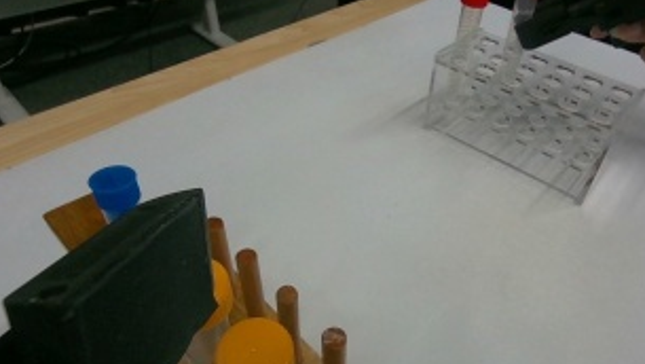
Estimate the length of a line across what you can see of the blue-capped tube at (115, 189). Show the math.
True size ≈ 1.5 cm
Edge pixels: (96, 199), (135, 180)
Size in pixels = √((135 − 96)² + (199 − 180)²) = 43 px
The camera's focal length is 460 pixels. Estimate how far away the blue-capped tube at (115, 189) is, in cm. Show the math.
Depth = focal length × true size / size in pixels = 460 × 1.5 / 43 = 16.0 cm
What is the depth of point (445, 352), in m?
0.262
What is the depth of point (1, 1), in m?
1.354
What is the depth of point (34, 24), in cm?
179.7
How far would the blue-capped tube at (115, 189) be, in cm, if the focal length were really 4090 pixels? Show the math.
Depth = focal length × true size / size in pixels = 4090 × 1.5 / 43 = 142.7 cm
